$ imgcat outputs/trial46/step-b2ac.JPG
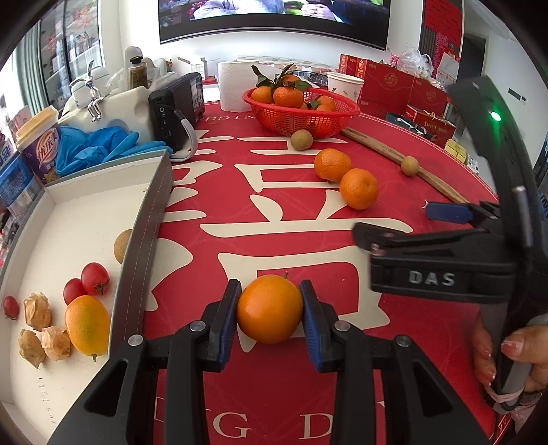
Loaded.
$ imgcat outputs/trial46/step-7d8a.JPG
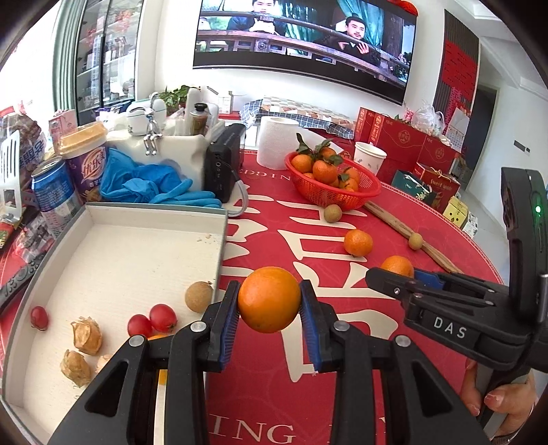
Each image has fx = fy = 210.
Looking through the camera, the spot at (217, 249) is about 227 mm away.
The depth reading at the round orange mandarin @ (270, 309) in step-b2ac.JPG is 91 mm.
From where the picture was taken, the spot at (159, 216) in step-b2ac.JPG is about 156 mm away.
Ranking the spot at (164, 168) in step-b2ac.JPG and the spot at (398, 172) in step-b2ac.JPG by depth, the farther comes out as the spot at (398, 172) in step-b2ac.JPG.
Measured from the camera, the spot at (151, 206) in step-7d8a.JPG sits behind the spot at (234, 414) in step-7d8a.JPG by 109 mm.
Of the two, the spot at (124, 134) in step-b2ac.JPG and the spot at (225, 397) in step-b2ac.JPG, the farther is the spot at (124, 134) in step-b2ac.JPG.
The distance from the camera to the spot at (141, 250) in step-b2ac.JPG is 119 mm.
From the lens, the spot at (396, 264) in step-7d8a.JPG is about 154 mm away.
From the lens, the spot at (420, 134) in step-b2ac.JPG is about 867 mm away.
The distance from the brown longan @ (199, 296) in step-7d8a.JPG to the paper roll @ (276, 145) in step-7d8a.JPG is 326 mm.
